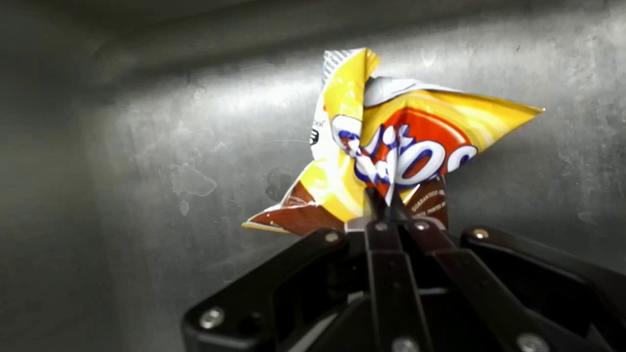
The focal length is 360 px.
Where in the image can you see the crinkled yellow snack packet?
(415, 127)

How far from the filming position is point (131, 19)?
0.694 feet

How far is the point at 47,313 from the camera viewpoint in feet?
0.66

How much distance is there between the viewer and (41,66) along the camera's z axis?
20.3 centimetres

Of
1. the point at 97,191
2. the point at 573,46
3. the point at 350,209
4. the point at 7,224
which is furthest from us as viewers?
the point at 97,191

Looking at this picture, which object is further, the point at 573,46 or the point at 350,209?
the point at 573,46

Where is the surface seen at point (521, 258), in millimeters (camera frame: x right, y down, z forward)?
(61, 26, 107)

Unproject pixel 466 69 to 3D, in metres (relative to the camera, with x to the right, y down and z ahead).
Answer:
(0.093, -0.064, 0.222)

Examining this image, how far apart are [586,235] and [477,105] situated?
0.14 meters

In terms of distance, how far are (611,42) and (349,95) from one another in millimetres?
169

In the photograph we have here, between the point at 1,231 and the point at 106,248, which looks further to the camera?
the point at 106,248

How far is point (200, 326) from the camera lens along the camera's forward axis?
8.3cm

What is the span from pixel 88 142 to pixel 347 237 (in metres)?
0.21

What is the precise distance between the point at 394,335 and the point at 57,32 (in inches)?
9.12

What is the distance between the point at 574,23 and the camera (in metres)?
0.21

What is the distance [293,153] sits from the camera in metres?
0.25

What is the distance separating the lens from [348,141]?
0.502 ft

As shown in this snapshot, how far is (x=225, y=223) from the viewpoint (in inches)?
10.16
